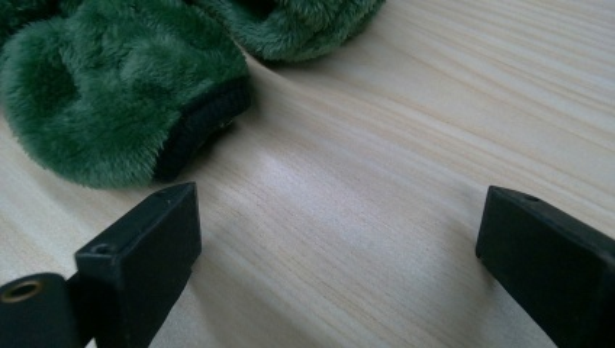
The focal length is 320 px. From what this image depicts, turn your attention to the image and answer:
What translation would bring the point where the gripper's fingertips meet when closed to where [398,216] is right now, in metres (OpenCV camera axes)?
(0.022, 0.008, -0.006)

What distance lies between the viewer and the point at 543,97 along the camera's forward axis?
0.131 metres

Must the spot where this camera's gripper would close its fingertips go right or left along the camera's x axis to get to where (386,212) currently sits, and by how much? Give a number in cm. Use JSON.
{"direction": "right", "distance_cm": 1.8}

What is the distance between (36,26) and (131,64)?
3.7cm

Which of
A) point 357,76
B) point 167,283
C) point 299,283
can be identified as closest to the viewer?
point 167,283

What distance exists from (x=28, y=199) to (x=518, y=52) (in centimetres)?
20.7

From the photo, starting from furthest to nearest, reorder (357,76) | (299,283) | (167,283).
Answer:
(357,76), (299,283), (167,283)

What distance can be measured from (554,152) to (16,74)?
18.8 cm

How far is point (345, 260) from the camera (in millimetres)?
100

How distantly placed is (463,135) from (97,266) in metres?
0.122

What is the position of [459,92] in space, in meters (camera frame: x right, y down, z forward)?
(0.064, -0.034, 0.132)

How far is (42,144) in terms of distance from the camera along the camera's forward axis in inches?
3.81

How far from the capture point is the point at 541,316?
66 millimetres

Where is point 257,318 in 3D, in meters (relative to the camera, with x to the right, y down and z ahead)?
(-0.015, 0.042, 0.092)

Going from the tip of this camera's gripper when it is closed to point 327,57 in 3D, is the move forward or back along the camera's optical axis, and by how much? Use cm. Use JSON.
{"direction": "forward", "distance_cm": 3.0}

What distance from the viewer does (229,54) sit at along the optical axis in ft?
0.384

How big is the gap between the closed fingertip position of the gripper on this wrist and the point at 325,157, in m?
0.014

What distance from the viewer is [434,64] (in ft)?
0.459

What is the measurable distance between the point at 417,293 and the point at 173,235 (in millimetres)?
71

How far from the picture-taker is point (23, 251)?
10.0cm

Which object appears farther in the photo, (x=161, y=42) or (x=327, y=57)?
(x=327, y=57)

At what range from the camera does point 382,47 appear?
145 millimetres

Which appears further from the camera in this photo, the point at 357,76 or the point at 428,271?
the point at 357,76

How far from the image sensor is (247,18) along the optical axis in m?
0.121

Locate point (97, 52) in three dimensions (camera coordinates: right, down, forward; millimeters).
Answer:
(-71, -41, 106)

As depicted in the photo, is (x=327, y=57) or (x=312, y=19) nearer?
(x=312, y=19)

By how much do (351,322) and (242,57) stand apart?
0.100 metres
